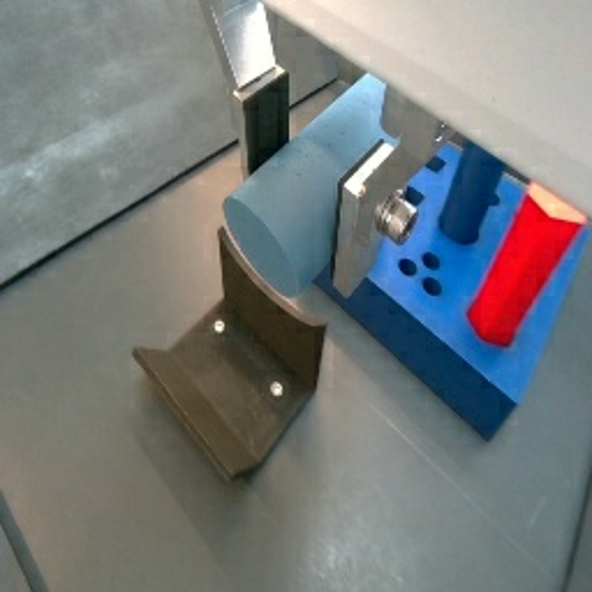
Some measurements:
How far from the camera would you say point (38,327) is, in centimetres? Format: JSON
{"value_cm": 35.0}
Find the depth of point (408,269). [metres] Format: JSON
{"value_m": 0.360}
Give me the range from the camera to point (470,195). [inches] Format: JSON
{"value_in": 13.5}
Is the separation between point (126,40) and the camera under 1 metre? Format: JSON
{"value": true}
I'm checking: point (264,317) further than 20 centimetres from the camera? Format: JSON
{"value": true}
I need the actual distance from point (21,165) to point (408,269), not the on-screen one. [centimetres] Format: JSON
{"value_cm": 41.4}
